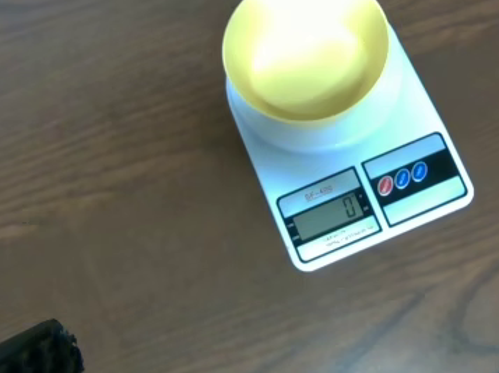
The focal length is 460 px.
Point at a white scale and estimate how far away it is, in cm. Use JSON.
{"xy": [354, 189], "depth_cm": 35.6}
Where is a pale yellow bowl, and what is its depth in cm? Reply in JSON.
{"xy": [308, 31], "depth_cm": 36.4}
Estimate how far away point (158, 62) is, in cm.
42.3
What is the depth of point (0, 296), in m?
0.383
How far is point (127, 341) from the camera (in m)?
0.365
